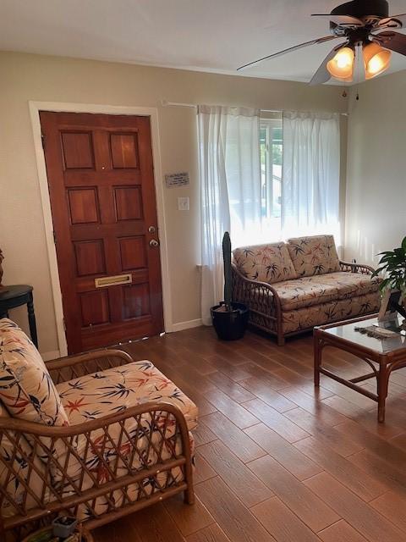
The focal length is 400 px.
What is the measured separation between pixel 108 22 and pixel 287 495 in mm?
2980

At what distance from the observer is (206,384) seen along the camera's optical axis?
299 cm

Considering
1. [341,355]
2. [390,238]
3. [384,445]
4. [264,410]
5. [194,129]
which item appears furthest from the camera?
[390,238]

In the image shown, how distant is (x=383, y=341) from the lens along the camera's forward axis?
2527mm

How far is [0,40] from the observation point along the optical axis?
9.45 feet

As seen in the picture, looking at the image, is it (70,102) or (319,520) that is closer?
(319,520)

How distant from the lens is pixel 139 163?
3.71 metres

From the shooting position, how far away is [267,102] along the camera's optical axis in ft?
14.1

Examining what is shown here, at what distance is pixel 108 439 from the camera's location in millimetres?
1602

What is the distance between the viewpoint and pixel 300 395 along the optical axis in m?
2.74

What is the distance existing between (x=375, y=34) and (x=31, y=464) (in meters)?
2.72

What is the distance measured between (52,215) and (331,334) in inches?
95.9

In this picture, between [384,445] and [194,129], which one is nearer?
[384,445]

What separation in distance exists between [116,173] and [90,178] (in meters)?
0.24

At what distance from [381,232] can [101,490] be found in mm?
4214

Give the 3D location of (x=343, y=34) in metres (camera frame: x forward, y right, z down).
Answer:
(2.25, 0.79, -1.33)

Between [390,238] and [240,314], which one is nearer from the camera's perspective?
[240,314]

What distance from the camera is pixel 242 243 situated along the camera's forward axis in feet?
14.1

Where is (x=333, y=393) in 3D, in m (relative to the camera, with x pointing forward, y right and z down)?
(2.75, 0.90, 0.84)

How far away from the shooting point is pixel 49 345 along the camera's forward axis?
11.6 feet

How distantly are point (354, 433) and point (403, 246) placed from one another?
1.19 metres

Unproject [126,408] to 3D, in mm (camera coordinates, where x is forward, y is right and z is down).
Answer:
(1781, -341, 611)

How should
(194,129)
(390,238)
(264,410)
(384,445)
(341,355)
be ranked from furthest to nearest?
(390,238) > (194,129) > (341,355) > (264,410) > (384,445)
